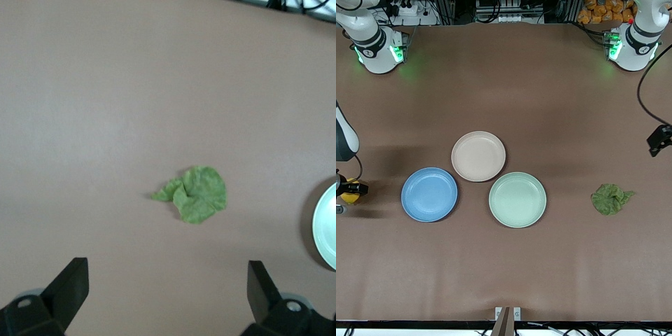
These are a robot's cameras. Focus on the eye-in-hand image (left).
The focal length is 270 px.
the lettuce @ x=195, y=195 left-right offset relative to the gripper - right: 27 millimeters
sensor-to-lettuce @ x=195, y=195 distance - 519 millimeters
